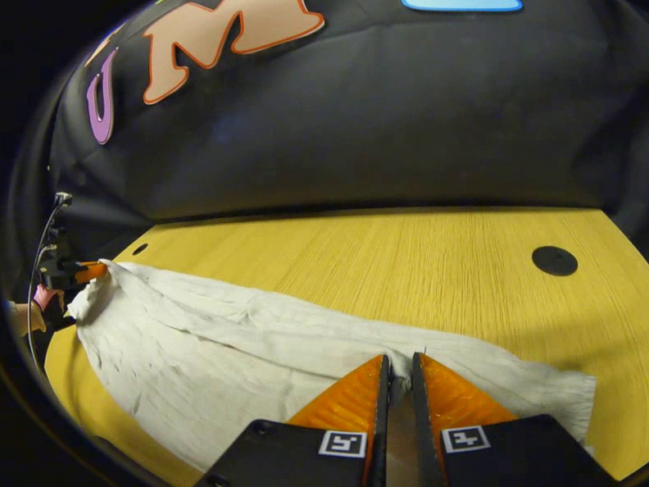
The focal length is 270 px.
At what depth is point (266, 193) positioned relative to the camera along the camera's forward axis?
475mm

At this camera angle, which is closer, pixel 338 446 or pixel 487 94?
pixel 338 446

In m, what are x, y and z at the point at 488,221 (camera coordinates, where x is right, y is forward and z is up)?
(0.230, 0.322, 0.037)

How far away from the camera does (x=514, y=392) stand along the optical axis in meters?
0.109

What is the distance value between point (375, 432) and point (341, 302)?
201 mm

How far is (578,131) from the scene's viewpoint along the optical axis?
20.6 centimetres

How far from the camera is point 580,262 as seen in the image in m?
0.196

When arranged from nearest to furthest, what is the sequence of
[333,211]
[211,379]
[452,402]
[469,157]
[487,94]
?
[452,402] < [211,379] < [487,94] < [469,157] < [333,211]

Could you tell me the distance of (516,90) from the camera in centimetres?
21.9

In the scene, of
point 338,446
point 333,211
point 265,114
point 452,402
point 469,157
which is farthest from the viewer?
point 333,211

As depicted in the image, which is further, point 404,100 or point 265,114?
point 265,114

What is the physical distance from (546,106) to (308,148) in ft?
1.162

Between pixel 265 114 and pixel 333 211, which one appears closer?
pixel 265 114

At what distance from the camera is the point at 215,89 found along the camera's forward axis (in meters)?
0.364

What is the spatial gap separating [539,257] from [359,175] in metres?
0.284

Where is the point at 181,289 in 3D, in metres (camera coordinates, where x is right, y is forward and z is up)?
(-0.219, 0.350, -0.071)

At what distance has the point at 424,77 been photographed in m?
0.264

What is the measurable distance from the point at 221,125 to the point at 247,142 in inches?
2.77

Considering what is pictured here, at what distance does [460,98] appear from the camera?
0.858 feet

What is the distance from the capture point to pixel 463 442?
0.167ft

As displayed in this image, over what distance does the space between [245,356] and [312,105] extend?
36.3cm

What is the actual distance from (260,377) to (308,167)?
34.1 cm

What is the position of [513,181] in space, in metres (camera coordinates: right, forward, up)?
(0.265, 0.302, 0.107)
